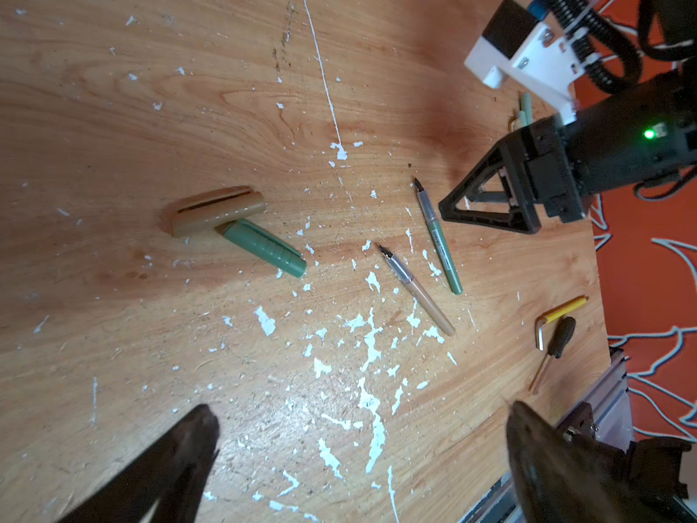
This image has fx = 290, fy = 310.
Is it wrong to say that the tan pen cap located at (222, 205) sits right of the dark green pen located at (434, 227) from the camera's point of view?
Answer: yes
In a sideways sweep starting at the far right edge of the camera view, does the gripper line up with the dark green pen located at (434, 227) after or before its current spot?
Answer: before
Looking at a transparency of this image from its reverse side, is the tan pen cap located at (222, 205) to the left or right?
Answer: right
